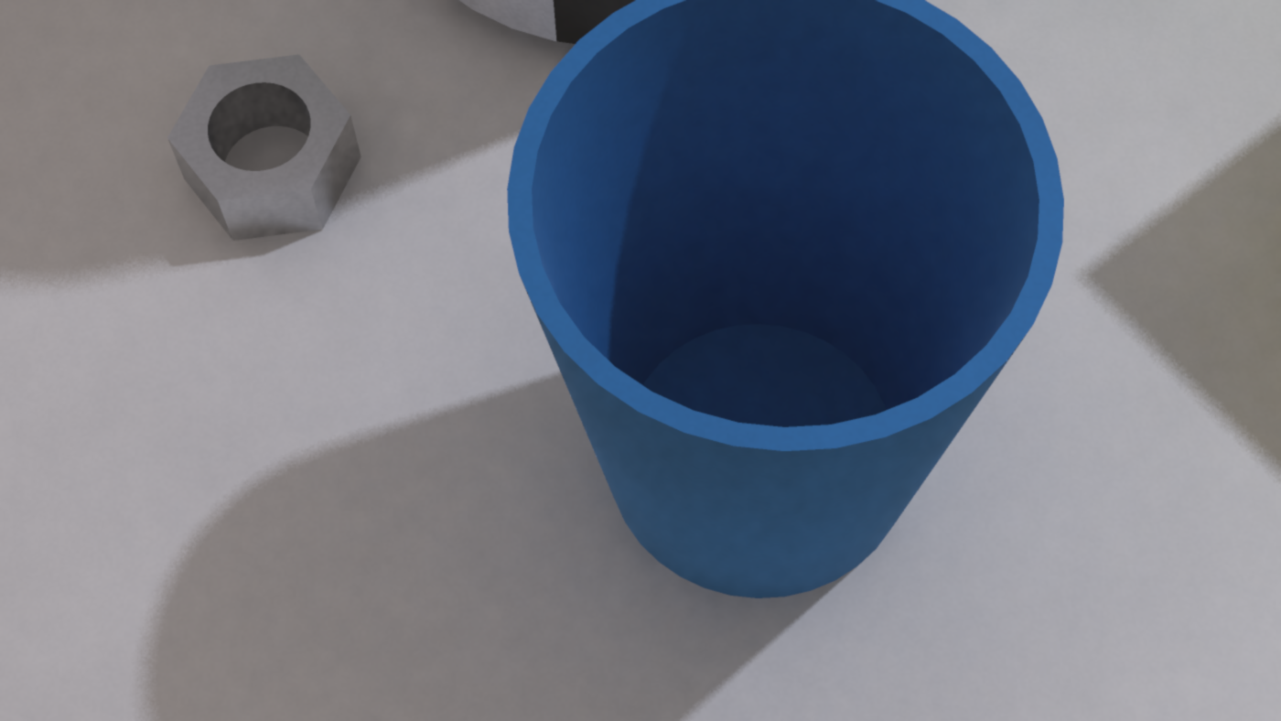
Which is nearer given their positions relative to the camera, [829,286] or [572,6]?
[829,286]

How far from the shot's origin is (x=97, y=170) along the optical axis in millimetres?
358

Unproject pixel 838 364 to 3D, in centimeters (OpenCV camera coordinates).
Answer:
(3.1, 0.1, 33.7)

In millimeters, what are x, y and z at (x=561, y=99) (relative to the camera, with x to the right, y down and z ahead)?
(-10, -33, 267)

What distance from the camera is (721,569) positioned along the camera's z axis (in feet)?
1.02

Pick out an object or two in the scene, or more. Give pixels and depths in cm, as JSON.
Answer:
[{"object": "cup", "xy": [780, 266], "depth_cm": 32.7}]

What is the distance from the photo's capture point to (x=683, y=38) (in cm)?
27.9

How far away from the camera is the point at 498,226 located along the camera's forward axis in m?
0.35

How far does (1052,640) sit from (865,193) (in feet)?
0.24

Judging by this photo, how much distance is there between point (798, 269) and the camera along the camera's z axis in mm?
326

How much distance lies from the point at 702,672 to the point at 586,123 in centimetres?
9.0

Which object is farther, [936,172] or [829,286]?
[829,286]

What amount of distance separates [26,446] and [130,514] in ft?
0.07

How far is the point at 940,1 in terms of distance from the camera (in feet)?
1.22

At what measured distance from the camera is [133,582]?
32.7 centimetres

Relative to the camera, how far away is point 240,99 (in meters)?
0.35

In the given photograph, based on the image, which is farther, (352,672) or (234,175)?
(234,175)

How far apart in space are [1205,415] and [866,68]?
0.304 feet
